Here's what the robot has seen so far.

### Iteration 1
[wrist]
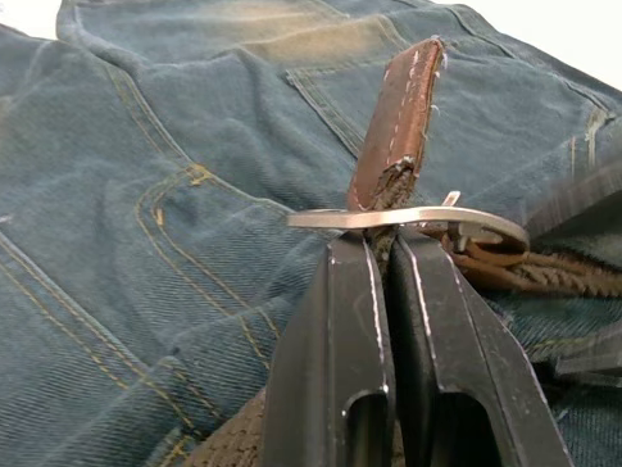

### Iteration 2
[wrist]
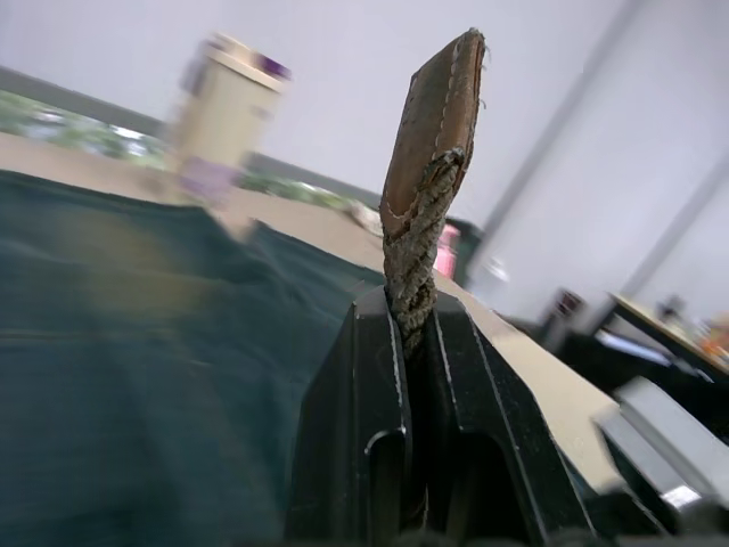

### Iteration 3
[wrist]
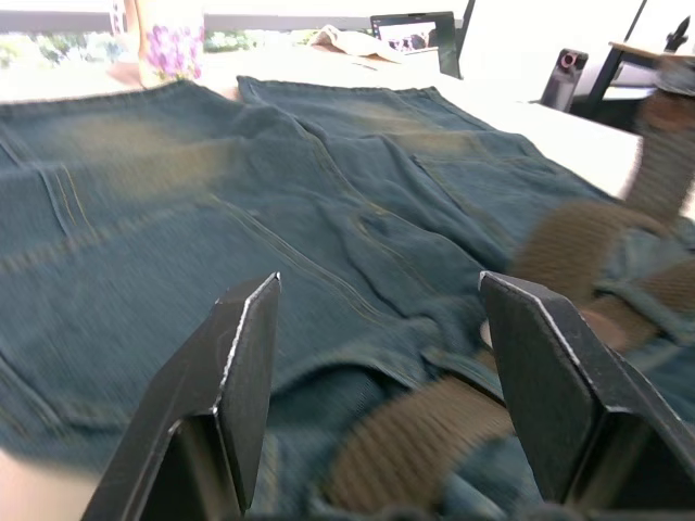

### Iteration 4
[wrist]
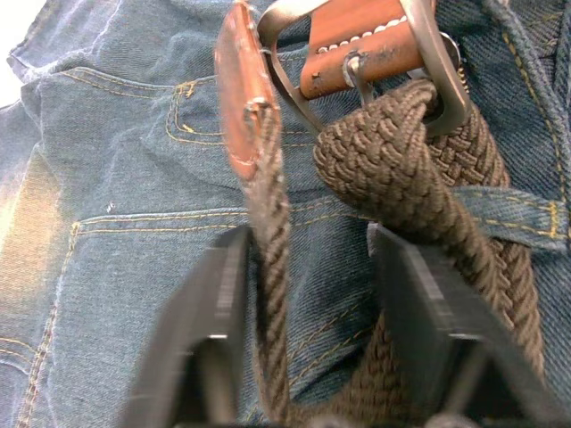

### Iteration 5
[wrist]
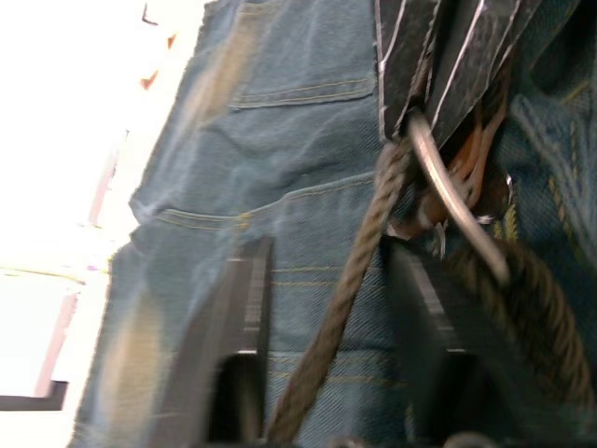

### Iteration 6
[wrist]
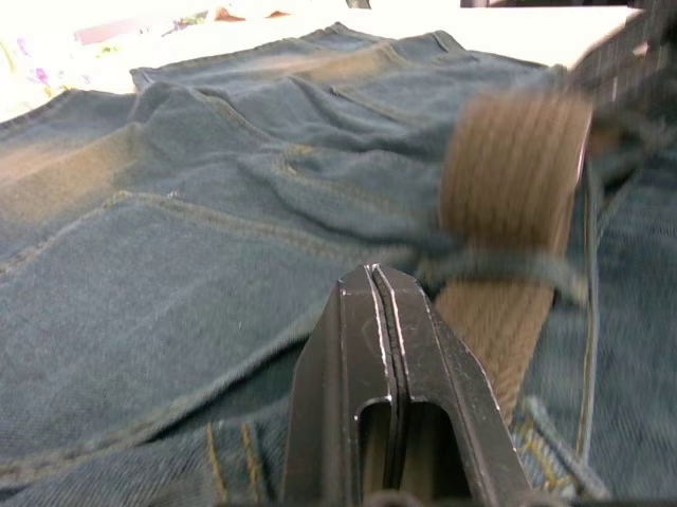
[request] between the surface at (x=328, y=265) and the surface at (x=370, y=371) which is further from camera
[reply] The surface at (x=328, y=265).
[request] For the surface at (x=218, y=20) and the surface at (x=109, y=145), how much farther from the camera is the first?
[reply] 412 millimetres.
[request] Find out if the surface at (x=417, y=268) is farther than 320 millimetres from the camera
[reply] No.
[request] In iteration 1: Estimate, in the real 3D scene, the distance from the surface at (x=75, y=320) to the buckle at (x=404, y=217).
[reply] 136 millimetres.
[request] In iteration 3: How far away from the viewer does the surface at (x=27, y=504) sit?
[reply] 132 millimetres.
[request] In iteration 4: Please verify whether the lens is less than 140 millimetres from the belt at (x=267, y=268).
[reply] Yes.
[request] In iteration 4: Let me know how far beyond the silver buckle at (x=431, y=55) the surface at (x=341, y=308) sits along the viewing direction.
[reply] 33 millimetres.
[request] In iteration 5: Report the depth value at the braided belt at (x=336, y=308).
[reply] 79 millimetres.
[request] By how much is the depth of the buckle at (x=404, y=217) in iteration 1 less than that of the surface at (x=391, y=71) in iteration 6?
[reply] 286 millimetres.
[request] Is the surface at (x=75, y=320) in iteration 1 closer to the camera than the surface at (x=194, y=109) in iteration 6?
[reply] Yes.
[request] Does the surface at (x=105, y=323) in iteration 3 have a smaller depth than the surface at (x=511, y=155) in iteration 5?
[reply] No.
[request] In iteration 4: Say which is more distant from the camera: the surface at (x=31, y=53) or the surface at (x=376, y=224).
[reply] The surface at (x=31, y=53).
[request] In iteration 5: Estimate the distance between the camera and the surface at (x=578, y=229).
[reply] 82 millimetres.
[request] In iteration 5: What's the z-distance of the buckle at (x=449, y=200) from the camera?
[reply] 80 millimetres.
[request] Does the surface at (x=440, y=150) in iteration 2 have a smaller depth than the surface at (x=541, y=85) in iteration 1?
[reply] Yes.
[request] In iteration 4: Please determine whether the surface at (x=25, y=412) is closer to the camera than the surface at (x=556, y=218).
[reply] No.
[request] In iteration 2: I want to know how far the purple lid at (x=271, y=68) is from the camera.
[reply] 457 millimetres.
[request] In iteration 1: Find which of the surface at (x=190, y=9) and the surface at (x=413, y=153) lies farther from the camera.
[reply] The surface at (x=190, y=9).
